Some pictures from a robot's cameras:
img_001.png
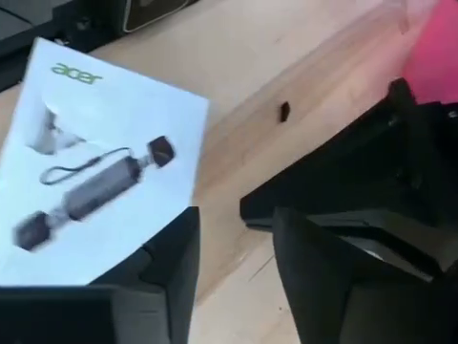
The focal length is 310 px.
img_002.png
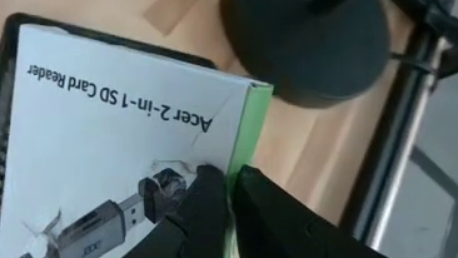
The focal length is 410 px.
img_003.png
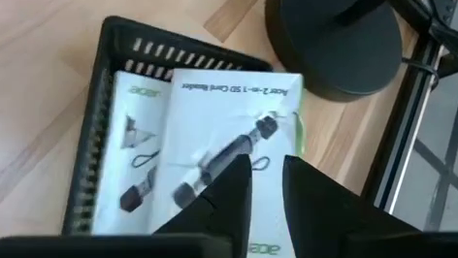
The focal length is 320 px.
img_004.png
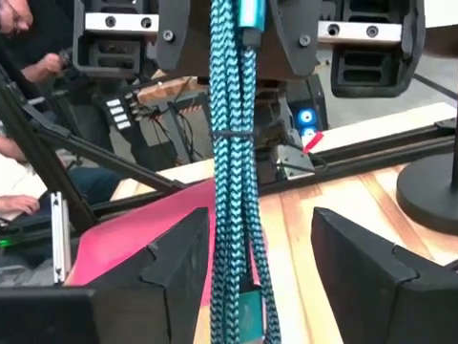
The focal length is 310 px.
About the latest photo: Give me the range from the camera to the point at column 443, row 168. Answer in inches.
17.5
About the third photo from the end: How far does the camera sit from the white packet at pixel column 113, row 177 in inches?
4.5
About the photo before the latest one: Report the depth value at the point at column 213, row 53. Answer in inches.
8.1
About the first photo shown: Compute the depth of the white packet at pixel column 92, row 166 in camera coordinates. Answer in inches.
5.5
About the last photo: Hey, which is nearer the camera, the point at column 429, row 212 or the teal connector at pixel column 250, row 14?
teal connector at pixel column 250, row 14
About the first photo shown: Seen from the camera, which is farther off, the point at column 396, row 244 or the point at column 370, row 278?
point at column 396, row 244
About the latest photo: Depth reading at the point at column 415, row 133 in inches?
21.9
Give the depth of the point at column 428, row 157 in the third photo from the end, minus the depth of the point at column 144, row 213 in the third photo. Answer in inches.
58.5
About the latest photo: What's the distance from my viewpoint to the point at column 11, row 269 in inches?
51.8
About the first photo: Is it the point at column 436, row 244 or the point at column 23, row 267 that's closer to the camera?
point at column 436, row 244
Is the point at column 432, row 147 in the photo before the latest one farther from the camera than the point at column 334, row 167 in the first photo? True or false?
true
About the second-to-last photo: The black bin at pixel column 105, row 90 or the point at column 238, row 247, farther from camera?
black bin at pixel column 105, row 90
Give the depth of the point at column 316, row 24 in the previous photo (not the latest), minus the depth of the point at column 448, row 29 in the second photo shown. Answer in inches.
-4.8
